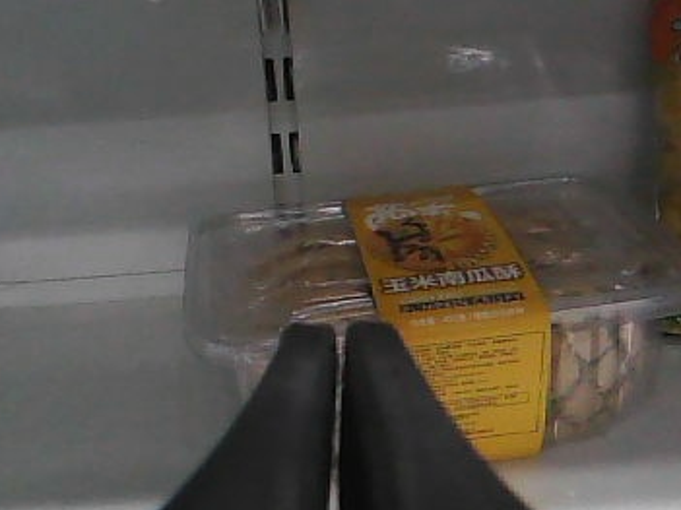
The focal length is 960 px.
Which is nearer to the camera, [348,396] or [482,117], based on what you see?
[348,396]

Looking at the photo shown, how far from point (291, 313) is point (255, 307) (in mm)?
20

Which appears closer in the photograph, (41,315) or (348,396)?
(348,396)

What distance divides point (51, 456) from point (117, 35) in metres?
0.248

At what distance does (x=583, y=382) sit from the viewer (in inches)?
17.76

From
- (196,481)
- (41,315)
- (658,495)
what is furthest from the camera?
(41,315)

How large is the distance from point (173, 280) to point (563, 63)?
292 millimetres

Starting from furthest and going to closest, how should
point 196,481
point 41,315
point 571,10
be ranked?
point 41,315, point 571,10, point 196,481

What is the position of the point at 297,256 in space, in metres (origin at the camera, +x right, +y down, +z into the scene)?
(-0.021, 0.001, 0.498)

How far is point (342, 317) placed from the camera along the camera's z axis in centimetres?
43.7

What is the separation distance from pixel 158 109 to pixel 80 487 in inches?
9.29

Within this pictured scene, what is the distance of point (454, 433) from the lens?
9.3 centimetres

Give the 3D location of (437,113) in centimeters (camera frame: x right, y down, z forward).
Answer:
(6.2, -9.0, 60.7)

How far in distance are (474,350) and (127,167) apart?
0.954 ft

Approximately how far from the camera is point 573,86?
60.0 cm

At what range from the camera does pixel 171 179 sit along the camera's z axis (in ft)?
2.049

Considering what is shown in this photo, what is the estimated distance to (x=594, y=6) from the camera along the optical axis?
578 mm

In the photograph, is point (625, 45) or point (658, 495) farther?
point (625, 45)

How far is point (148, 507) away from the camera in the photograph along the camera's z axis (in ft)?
1.536

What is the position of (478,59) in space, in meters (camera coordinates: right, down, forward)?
(0.087, -0.122, 0.592)

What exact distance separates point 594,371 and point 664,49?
0.214 m

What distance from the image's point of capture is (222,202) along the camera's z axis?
2.073 feet

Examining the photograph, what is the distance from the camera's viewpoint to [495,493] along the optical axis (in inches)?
3.27
